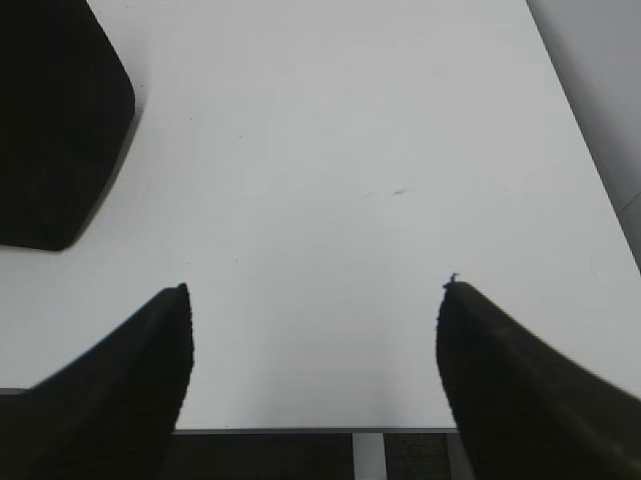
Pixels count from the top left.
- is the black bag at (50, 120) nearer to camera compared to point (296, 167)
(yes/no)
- yes
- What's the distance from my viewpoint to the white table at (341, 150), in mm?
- around 407mm
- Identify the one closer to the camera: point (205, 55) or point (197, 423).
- point (197, 423)
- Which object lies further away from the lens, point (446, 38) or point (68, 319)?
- point (446, 38)
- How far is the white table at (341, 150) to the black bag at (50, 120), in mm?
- around 209mm
